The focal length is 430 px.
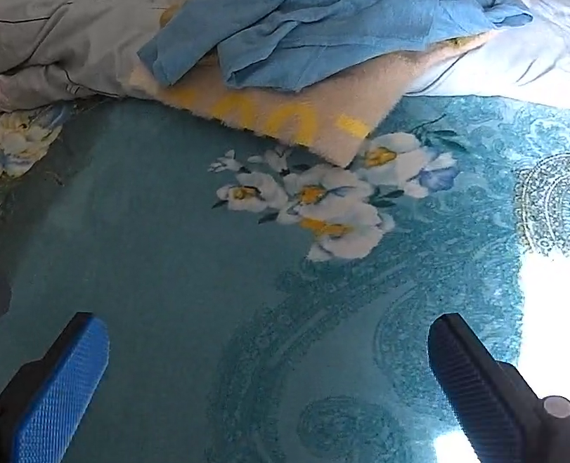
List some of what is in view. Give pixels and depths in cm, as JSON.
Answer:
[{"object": "crumpled blue cotton shirt", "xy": [338, 19], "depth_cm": 38.9}, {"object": "teal floral bedspread", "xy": [155, 223], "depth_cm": 40.9}, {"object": "beige towel", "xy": [268, 110], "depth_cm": 40.1}]

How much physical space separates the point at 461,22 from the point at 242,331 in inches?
13.49

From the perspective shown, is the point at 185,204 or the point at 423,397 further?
the point at 185,204

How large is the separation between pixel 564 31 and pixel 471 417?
0.474 meters

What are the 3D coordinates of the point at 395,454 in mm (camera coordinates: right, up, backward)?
(74, -149, -254)

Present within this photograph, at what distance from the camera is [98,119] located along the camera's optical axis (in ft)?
1.708

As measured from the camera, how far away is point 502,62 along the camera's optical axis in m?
0.379

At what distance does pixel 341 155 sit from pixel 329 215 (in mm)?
56

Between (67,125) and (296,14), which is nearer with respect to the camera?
(296,14)

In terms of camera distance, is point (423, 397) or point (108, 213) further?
point (108, 213)

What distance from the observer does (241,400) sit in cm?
30.0

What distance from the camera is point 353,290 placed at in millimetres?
329

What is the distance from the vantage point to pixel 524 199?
33.3 cm

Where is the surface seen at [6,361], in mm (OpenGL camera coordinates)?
(-277, -138, -358)

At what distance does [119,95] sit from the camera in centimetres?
50.1

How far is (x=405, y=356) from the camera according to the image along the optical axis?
29.1 cm

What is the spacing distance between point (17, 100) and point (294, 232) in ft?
1.647

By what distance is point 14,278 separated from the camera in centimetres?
41.1
